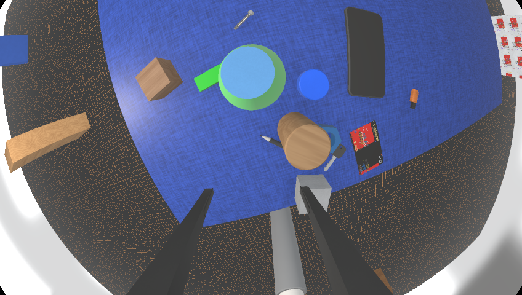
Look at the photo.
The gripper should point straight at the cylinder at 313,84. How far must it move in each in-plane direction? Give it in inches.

2.9 inches to the right and 3.3 inches up in the gripper's own frame.

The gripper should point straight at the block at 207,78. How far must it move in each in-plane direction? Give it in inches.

2.6 inches to the left and 3.6 inches up in the gripper's own frame.

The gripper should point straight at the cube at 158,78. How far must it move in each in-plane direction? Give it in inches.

5.0 inches to the left and 3.9 inches up in the gripper's own frame.

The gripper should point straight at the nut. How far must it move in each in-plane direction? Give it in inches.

4.5 inches to the right and 0.4 inches up in the gripper's own frame.

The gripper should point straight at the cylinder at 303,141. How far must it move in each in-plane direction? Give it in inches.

1.9 inches to the right and 1.0 inches up in the gripper's own frame.

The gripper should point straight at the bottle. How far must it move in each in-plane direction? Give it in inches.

0.1 inches to the left and 3.3 inches up in the gripper's own frame.

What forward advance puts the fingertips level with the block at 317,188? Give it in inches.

3.6 inches along the approach axis.

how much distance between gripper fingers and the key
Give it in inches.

The key is 7.2 inches away.

